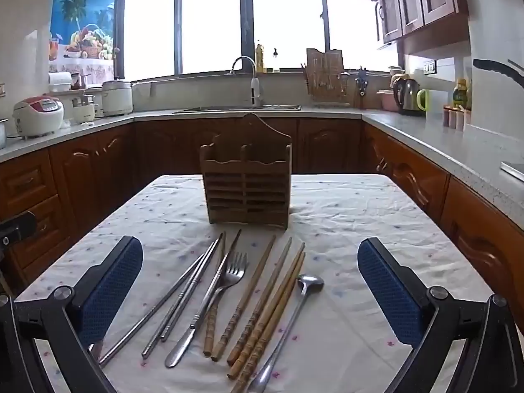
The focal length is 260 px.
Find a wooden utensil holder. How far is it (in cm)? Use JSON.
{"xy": [244, 166], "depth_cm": 40.3}
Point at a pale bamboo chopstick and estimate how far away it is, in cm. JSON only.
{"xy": [244, 335], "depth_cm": 21.1}
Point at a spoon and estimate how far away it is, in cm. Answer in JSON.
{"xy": [310, 282], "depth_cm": 28.5}
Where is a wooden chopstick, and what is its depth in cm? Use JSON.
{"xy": [240, 309], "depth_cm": 24.9}
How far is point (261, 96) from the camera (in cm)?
192.2
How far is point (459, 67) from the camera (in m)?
0.971
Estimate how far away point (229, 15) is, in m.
1.976
